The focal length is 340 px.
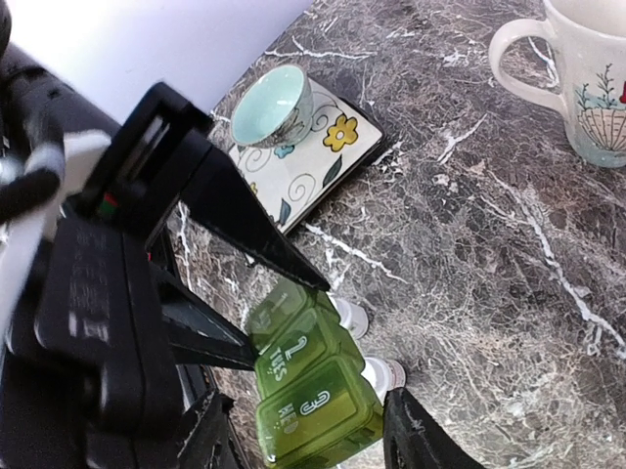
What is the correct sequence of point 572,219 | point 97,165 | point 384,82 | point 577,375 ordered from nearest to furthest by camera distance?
1. point 97,165
2. point 577,375
3. point 572,219
4. point 384,82

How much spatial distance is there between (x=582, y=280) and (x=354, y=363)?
199 mm

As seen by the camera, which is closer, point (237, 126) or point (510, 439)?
point (510, 439)

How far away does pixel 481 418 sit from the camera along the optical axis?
0.194 meters

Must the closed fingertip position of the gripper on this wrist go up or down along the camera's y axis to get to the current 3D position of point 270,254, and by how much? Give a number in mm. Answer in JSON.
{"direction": "up", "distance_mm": 45}

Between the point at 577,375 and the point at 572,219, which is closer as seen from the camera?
the point at 577,375

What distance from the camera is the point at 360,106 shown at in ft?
1.240

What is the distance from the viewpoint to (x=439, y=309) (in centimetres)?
24.6

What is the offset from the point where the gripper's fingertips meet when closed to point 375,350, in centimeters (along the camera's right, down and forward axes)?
(6.0, 4.5, 17.3)

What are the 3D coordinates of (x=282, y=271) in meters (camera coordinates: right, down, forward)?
(-0.008, 0.014, 0.127)

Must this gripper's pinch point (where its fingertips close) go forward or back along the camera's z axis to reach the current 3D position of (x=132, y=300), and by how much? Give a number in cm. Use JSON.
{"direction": "back", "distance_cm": 4.8}

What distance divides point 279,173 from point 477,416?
33.6 centimetres

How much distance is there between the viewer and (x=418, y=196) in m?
0.293

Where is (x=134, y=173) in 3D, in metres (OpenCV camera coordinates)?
(-0.052, -0.019, 0.093)

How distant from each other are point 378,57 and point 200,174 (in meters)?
0.390

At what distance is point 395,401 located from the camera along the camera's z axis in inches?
3.36

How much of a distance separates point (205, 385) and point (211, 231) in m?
0.335

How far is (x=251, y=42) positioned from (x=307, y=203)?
44.7 cm

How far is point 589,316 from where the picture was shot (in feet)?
0.563

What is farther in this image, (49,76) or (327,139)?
(327,139)

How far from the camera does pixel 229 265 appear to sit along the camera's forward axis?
418mm

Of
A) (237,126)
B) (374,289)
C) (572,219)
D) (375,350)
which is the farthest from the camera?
(237,126)

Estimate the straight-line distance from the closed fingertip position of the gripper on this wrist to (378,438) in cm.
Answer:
2.7

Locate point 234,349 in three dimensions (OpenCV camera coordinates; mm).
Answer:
(-30, 49, 137)

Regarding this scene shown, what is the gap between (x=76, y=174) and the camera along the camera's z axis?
79 mm

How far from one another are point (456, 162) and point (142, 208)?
0.271m

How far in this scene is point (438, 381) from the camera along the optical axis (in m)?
0.225
